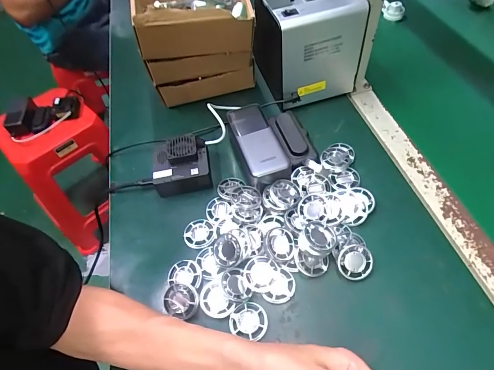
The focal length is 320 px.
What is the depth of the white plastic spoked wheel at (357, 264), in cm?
35.9
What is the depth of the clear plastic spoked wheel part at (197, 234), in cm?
40.9
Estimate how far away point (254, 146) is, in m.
0.440
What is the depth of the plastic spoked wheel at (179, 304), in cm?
34.8
